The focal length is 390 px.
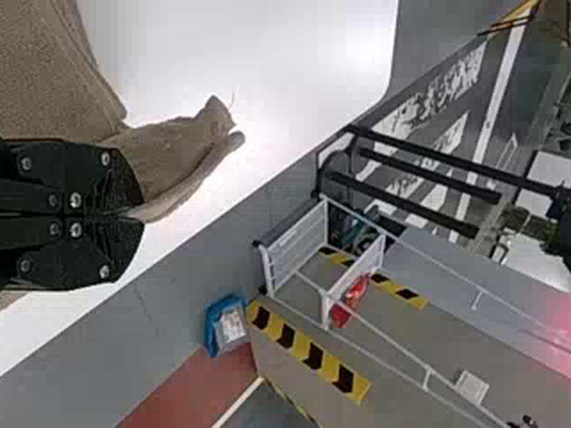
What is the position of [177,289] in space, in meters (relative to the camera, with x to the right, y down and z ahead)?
(-0.492, 0.345, 1.747)

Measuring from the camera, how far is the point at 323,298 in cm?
187.7

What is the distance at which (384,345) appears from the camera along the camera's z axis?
1.993 meters

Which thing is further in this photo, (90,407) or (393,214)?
(393,214)

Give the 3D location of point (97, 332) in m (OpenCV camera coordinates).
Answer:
(-0.733, 0.462, 1.478)

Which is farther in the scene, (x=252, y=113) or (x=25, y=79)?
(x=252, y=113)

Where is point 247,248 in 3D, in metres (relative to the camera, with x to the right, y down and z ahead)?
(-0.204, 0.183, 2.039)

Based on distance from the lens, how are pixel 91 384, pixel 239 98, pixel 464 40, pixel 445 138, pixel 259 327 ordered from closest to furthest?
pixel 239 98 < pixel 91 384 < pixel 259 327 < pixel 464 40 < pixel 445 138

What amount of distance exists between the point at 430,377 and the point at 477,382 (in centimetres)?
21.3

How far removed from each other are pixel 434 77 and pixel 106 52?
10.374 feet

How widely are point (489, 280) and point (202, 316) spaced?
5.648ft

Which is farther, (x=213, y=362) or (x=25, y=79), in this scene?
(x=213, y=362)

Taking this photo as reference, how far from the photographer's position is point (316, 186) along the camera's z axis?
2.344m

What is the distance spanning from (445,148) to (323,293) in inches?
114.60

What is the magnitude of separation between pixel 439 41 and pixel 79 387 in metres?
3.071

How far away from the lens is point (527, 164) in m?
9.728

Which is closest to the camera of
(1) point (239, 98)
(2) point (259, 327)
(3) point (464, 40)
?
(1) point (239, 98)

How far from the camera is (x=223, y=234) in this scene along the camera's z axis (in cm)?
184.7

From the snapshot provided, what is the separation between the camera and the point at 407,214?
11.856ft

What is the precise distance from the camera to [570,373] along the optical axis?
6.221ft

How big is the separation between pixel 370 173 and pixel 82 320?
208.6 centimetres

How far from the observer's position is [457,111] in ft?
12.757

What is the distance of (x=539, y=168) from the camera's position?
931.0 cm
